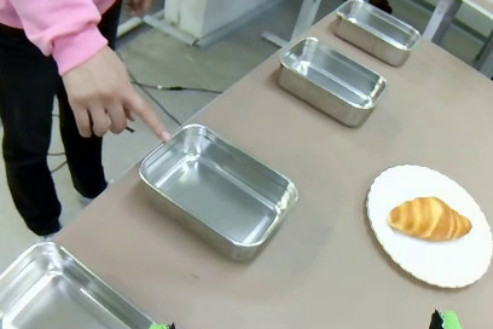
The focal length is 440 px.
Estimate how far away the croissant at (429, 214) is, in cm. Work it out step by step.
Actual size ≈ 6.4 cm
Endpoints: (429, 197), (429, 240)
Apparent size = 240 − 197 = 43 px
Depth = focal length × actual size ÷ apparent size = 440 × 6.4 ÷ 43 = 65.5 cm
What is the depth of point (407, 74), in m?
0.902
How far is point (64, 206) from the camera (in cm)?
147.9
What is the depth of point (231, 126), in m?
0.682
